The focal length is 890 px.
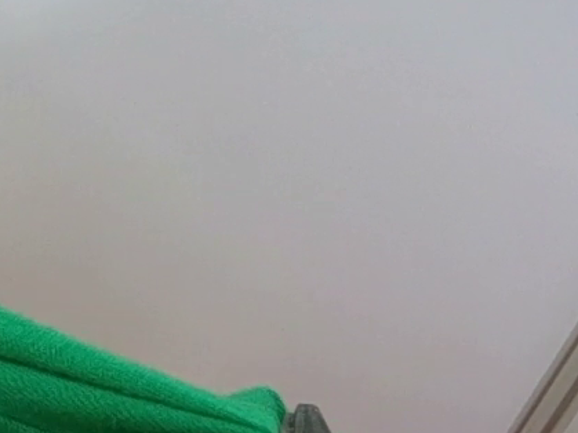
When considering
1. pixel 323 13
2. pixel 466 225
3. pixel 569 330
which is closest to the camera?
pixel 323 13

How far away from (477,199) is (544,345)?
15.6 cm

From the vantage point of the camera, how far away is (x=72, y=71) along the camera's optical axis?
625mm

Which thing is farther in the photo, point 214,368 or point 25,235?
point 214,368

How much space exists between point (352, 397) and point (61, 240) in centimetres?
28.3

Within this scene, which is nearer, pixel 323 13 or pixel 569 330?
pixel 323 13

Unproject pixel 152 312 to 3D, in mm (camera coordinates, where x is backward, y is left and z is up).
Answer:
(-726, 112, -80)

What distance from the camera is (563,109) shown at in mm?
631

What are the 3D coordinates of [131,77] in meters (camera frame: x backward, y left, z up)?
(-0.626, 0.109, 0.094)

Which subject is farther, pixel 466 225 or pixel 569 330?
pixel 569 330

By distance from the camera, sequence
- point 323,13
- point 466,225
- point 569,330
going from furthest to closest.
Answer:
point 569,330, point 466,225, point 323,13

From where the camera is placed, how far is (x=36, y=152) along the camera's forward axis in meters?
0.66

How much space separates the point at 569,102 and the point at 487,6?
92 mm

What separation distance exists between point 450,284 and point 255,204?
0.17 metres

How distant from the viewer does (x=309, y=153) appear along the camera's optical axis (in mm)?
652

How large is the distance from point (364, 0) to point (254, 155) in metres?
0.13

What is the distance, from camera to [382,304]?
2.355ft

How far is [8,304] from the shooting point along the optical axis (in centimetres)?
72.6

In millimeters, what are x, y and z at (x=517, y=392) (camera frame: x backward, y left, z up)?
(-762, -198, -153)

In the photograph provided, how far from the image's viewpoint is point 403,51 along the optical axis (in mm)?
614

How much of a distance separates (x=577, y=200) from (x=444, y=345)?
0.532 feet

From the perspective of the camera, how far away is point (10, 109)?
64.0 cm

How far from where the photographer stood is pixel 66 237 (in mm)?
692
